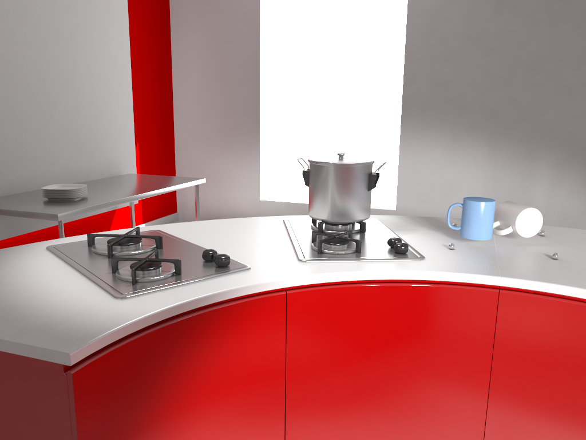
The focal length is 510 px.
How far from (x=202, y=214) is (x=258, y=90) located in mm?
1475

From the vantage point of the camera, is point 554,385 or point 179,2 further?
point 179,2

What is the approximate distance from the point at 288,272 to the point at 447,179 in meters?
3.84

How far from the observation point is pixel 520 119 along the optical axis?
4.33m

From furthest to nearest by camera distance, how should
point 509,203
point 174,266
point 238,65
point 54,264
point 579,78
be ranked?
1. point 238,65
2. point 579,78
3. point 509,203
4. point 54,264
5. point 174,266

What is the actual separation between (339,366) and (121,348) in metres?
0.51

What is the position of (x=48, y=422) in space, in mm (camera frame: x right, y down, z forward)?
(-363, 301, 756)

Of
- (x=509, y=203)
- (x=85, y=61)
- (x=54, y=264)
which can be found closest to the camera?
(x=54, y=264)

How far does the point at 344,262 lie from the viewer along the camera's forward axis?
116 cm

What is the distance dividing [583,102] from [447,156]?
115 centimetres

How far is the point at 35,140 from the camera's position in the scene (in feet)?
11.0

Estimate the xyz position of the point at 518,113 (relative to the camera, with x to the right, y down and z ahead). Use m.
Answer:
(1.92, -0.91, 4.32)

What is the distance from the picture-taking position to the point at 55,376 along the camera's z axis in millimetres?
731

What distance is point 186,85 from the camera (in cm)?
531

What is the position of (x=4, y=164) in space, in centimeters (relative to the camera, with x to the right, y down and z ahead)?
(-179, -35, 316)

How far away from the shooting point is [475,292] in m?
1.09

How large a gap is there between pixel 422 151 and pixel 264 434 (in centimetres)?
392

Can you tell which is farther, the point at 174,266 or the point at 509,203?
the point at 509,203

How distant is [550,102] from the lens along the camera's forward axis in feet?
13.9

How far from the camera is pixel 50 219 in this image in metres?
2.62

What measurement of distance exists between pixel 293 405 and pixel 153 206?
437cm

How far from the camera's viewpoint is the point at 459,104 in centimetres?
447

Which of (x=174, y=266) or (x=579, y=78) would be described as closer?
(x=174, y=266)
